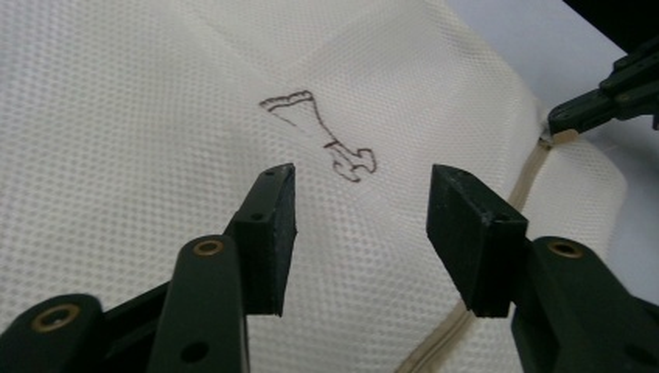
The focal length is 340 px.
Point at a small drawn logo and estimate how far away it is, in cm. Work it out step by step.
Pixel: (294, 108)
Edge pixels: (282, 96), (370, 173)
Span in the image = √((370 - 282)² + (173 - 96)²) = 117 px
Real span ≈ 7.6 cm
Depth = focal length · real span / span in the image = 340 · 7.6 / 117 = 22.1 cm
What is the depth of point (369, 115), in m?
0.238
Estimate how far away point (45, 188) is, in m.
0.159
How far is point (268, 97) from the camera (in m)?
0.217
